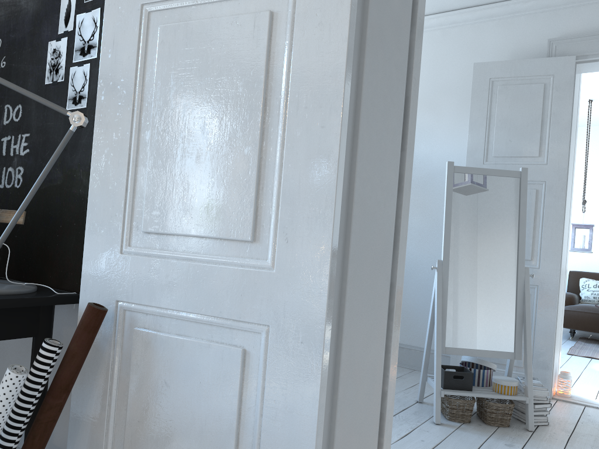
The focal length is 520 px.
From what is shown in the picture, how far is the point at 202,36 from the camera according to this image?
3.84 feet

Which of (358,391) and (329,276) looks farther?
(358,391)

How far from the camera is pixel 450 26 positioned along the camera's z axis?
13.5 ft

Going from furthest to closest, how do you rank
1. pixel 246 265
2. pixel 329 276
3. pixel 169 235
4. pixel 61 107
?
pixel 61 107, pixel 169 235, pixel 246 265, pixel 329 276

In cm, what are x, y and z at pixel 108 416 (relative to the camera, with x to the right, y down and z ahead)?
(-46, 44, 124)

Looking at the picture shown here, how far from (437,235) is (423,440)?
6.11 ft

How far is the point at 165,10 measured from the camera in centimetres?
123

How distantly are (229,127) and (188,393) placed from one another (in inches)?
23.3

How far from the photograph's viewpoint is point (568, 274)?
7100 millimetres

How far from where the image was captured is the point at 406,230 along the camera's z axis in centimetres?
131

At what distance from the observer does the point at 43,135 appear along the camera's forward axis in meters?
1.66

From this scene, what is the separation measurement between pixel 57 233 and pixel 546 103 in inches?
129

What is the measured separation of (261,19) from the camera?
1.11 metres

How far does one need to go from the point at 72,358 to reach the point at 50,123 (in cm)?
83

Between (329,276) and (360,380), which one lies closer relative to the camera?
(329,276)

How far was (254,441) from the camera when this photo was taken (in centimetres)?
107

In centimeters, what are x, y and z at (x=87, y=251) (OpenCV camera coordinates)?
(-53, 4, 129)

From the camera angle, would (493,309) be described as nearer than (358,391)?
No

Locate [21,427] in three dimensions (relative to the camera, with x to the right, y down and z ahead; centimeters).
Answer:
(-61, 42, 114)

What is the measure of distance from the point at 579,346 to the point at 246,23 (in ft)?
19.4

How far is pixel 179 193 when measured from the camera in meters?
1.18

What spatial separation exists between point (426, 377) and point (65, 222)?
93.8 inches

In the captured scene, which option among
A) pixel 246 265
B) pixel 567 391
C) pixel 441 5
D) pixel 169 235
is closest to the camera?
pixel 246 265
